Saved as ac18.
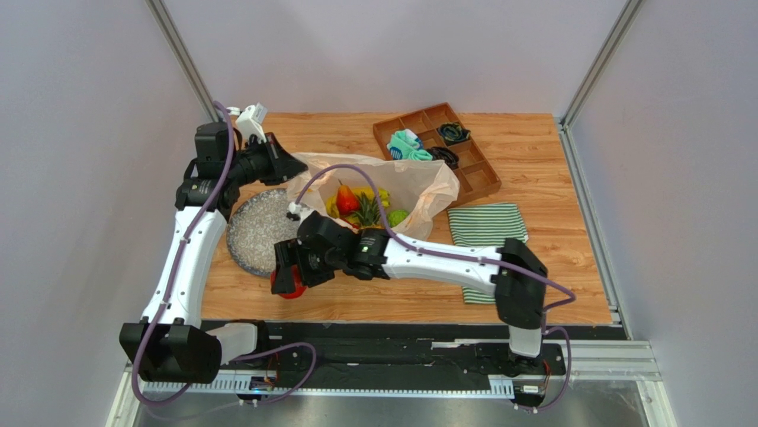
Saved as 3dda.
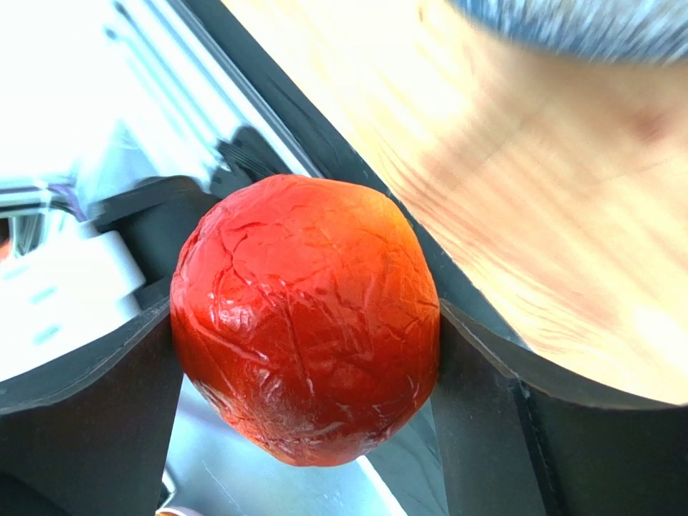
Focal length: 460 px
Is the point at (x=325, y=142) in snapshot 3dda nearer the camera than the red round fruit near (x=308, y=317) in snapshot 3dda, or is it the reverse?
the red round fruit near (x=308, y=317) in snapshot 3dda
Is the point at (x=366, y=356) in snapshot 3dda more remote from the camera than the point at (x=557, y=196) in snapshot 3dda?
no
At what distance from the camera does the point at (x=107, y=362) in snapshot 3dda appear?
approx. 9.0 cm
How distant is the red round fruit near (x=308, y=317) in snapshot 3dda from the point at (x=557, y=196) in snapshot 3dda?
approx. 19.3 cm
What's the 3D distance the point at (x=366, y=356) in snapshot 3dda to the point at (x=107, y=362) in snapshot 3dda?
approx. 5.6 cm
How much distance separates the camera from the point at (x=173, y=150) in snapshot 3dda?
approx. 42.4 cm
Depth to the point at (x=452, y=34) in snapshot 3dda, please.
approx. 26.4 cm
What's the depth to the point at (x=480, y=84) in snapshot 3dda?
approx. 26.2 cm
